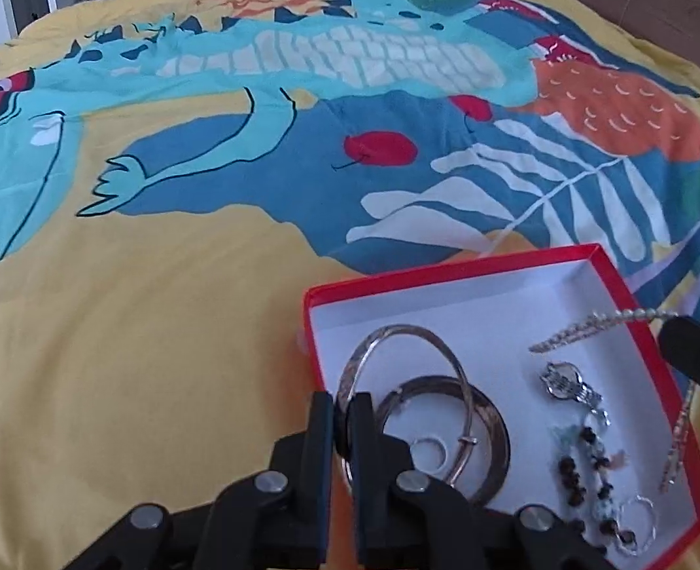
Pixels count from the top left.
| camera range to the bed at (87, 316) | 20.4 centimeters |
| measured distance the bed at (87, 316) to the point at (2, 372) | 7.2 centimeters |
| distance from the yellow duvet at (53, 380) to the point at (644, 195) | 50.9 centimeters |
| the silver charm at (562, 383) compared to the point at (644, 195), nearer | The silver charm at (562, 383) |
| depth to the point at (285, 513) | 7.1 centimeters |
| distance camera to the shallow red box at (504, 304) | 23.8 centimeters |
